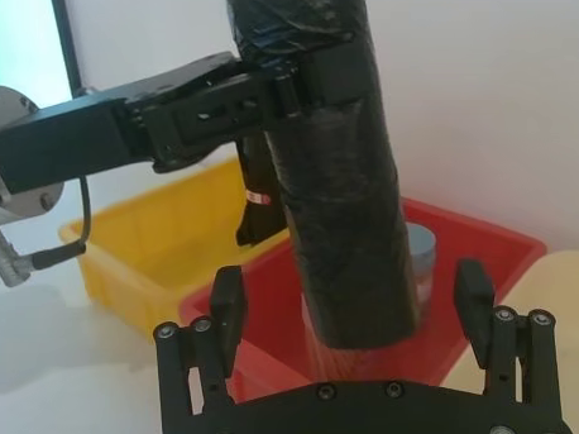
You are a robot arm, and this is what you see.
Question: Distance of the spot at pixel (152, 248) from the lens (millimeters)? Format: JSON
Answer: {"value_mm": 531}

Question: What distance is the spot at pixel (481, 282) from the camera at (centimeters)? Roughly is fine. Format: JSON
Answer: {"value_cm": 16}

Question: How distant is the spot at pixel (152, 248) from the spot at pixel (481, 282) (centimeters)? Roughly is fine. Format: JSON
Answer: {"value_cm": 42}

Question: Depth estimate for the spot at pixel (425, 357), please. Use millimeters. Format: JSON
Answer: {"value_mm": 386}

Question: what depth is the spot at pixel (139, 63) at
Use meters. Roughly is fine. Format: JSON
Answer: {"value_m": 0.77}

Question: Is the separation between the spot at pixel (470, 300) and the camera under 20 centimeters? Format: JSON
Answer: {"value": true}

